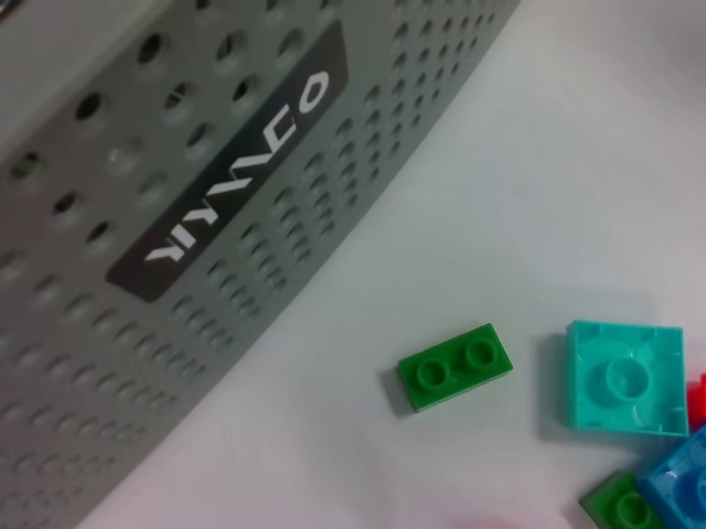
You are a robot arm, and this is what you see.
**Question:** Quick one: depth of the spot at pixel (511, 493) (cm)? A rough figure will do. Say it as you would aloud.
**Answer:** Twenty centimetres

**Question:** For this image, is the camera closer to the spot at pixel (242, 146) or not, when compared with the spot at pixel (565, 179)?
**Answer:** Yes

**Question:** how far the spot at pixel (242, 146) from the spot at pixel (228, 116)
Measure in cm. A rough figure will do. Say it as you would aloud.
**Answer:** One centimetre

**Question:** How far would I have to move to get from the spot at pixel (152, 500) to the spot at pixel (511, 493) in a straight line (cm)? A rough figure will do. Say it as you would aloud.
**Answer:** Eleven centimetres

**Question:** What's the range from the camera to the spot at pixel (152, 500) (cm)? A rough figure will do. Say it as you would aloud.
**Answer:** Twenty centimetres

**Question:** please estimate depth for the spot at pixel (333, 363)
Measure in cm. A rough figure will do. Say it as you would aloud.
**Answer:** Twenty-one centimetres

